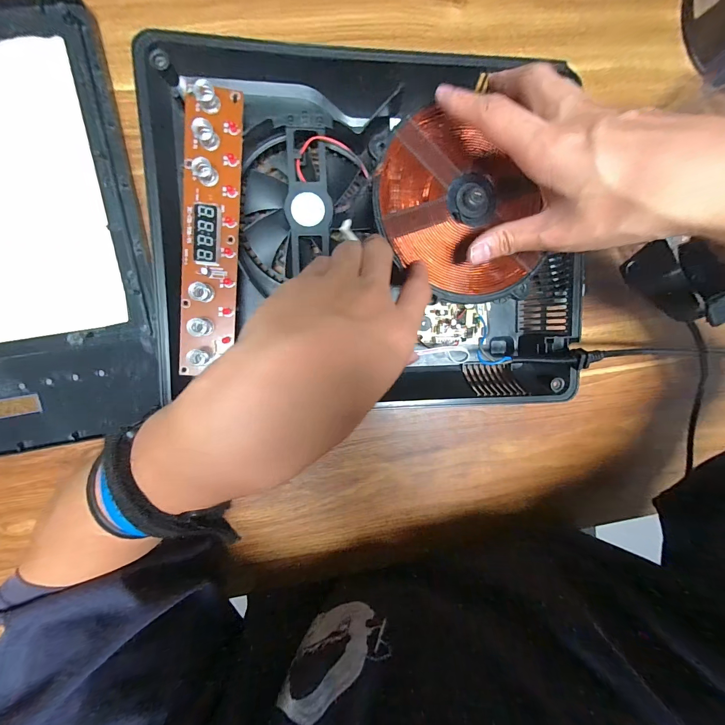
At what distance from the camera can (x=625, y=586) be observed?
9.26 inches

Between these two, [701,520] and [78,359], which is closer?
[701,520]

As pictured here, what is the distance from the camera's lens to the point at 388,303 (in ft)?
0.59

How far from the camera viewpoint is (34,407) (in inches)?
11.49

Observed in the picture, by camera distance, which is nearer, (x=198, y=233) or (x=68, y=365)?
(x=198, y=233)

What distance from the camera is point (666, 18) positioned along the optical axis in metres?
0.32

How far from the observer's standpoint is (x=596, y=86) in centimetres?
32.3

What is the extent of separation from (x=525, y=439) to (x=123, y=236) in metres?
0.42

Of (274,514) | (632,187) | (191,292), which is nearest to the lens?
(632,187)

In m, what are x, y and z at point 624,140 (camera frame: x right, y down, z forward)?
(0.139, -0.118, 0.172)

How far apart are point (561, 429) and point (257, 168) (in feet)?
1.28

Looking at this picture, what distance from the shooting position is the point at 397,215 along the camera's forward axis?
252 mm

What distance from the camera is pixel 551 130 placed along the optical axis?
19.0cm

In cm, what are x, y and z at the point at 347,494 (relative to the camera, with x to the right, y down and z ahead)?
(-1.5, 13.3, 32.6)

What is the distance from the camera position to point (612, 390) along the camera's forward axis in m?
0.35

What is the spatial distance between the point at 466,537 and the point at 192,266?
14.31 inches

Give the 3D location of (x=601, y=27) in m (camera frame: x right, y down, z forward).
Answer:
(0.232, -0.326, 0.315)

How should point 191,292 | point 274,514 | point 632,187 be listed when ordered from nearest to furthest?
point 632,187
point 191,292
point 274,514

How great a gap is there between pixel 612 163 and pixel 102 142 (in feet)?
1.21

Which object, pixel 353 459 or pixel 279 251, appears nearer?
pixel 279 251

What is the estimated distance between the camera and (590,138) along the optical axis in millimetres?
179

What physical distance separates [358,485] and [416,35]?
42.3 centimetres

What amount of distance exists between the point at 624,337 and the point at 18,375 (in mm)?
581
